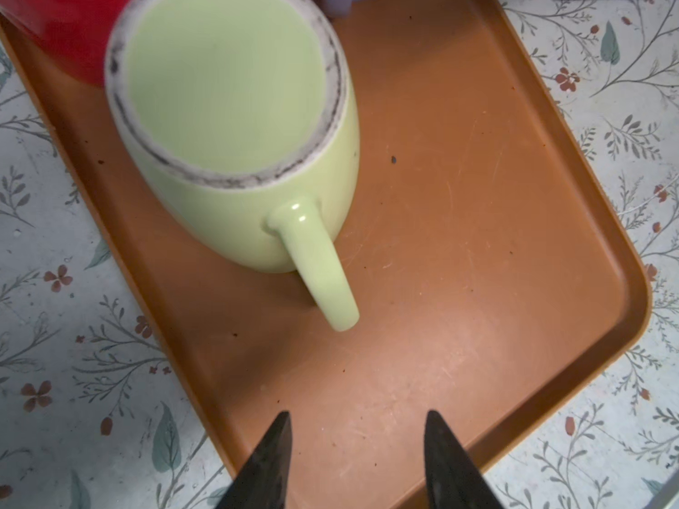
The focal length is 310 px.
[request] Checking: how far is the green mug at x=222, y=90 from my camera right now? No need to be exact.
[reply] 8 cm, roughly.
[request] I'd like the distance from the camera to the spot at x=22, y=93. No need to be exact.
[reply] Maybe 18 cm.
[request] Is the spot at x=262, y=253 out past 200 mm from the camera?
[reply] no
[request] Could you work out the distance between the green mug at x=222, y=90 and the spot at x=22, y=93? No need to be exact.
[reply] Roughly 18 cm in a straight line.
